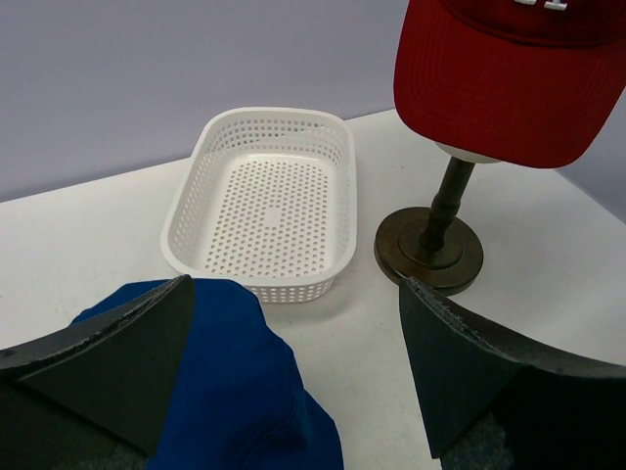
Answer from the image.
Prompt: The red cap @ 510,80: how far in front of the fingers, along the direction the hand points, in inches? Tell me briefly.
Response: The red cap @ 510,80 is 6.9 inches ahead.

Prompt: am I lined up on the red cap @ 510,80 to within 2 inches
Response: No

